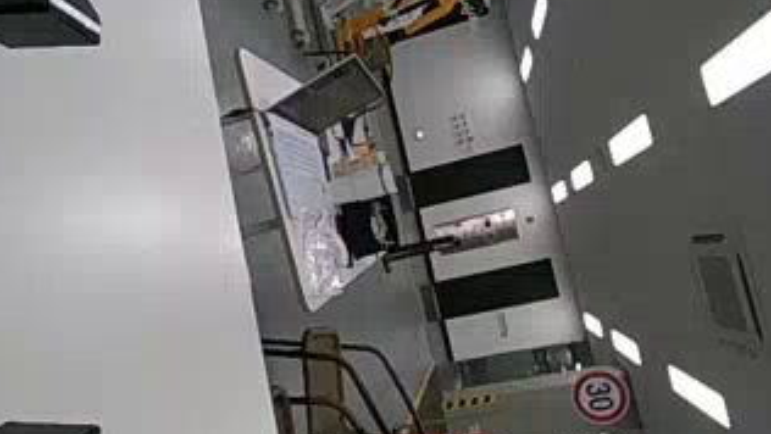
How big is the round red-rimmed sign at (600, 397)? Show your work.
Real span: about 42.5 cm
Edges: (574, 397), (628, 397)
Span in pixels = 628 - 574 = 54 px
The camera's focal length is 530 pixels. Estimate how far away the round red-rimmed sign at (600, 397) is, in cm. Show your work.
Distance from the camera = focal length * real span / span in pixels = 530 * 42.5 / 54 = 417.1 cm
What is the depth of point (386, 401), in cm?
512.8
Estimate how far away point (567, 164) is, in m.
7.77
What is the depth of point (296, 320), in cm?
298.2
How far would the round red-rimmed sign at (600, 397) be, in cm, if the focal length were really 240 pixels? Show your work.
Distance from the camera = focal length * real span / span in pixels = 240 * 42.5 / 54 = 188.9 cm
